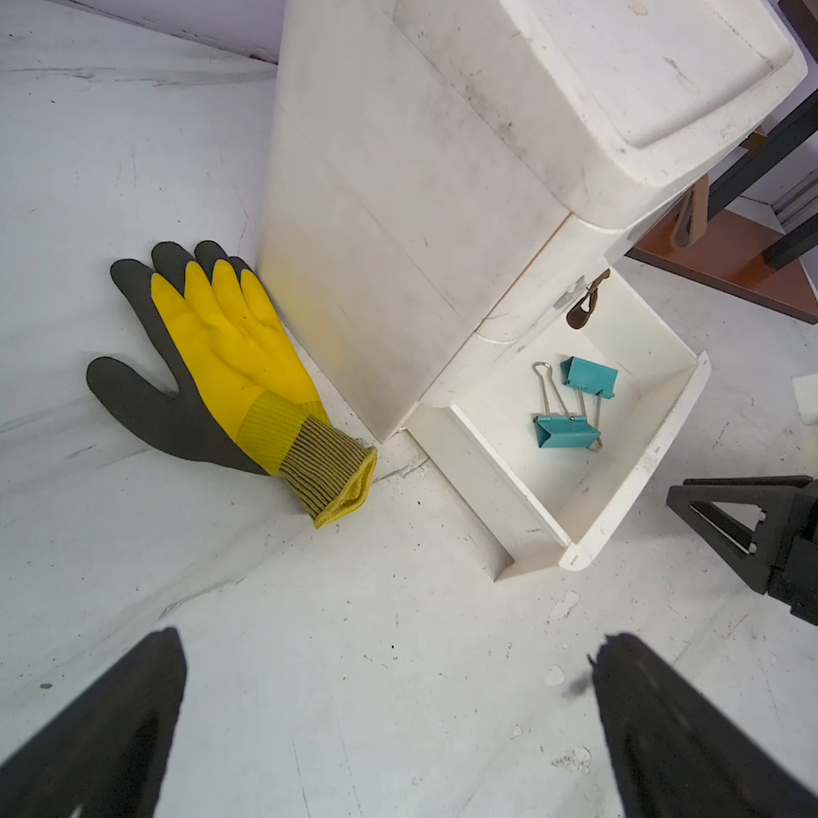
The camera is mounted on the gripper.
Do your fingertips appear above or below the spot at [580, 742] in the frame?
above
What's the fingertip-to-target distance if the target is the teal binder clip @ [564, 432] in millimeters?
359
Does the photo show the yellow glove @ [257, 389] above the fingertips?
yes
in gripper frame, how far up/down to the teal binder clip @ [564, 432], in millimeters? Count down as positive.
132
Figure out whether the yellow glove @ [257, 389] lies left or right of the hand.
left
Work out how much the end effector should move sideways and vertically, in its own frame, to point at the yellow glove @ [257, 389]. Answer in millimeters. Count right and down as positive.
-96, 54
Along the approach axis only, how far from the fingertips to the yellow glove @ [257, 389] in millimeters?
224
